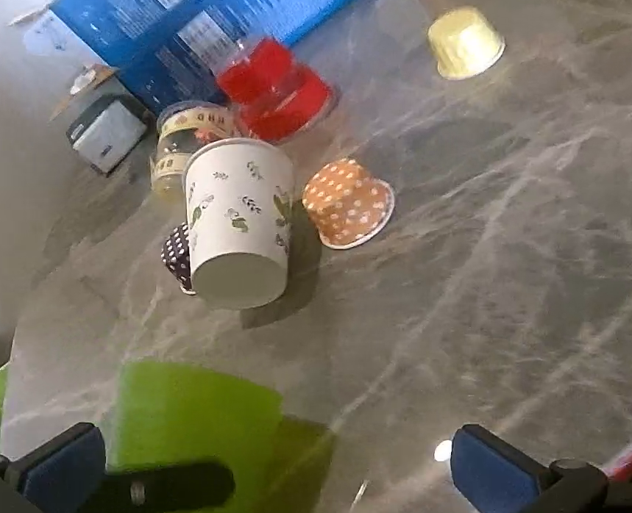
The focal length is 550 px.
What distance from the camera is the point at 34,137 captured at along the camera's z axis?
75.9cm

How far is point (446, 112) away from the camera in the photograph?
32.5cm

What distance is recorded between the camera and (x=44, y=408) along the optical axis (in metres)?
0.411

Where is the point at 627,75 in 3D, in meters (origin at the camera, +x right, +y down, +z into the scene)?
(0.167, -0.100, 0.250)

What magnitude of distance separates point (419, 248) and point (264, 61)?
205 mm

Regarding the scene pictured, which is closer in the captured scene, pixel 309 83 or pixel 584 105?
pixel 584 105

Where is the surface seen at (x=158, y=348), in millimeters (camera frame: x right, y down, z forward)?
(-106, 61, 355)

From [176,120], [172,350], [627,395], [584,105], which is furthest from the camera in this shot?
[176,120]

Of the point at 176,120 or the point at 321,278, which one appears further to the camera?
the point at 176,120

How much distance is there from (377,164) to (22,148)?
662mm

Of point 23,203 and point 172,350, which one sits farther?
point 23,203

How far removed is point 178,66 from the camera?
536mm

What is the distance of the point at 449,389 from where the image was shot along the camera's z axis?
0.211 m

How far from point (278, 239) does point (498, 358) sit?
5.43 inches

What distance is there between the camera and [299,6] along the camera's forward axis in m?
0.538

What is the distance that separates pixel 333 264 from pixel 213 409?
0.120 metres

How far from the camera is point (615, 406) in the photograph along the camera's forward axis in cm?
16.5

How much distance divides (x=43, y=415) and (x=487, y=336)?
0.366m

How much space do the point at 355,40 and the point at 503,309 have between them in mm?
336

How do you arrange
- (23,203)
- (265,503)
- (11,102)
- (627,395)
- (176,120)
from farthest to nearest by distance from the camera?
(23,203) > (11,102) > (176,120) > (265,503) > (627,395)

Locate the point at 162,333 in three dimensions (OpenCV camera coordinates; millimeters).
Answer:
(-105, 52, 364)

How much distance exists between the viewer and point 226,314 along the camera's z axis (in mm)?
334

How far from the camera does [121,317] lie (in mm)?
417
